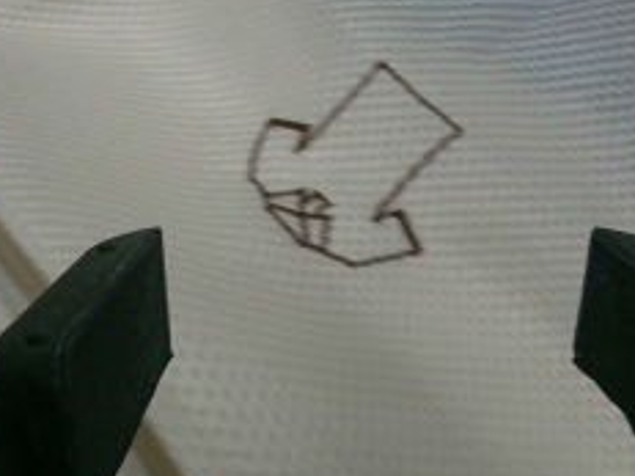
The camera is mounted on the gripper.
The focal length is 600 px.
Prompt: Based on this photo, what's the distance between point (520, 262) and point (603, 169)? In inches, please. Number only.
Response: 1.6

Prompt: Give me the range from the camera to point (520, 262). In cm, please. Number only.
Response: 17.5

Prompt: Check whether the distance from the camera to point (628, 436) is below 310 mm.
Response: yes

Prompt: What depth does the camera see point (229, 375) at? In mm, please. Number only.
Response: 153

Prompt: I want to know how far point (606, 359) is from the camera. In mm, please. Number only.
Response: 93

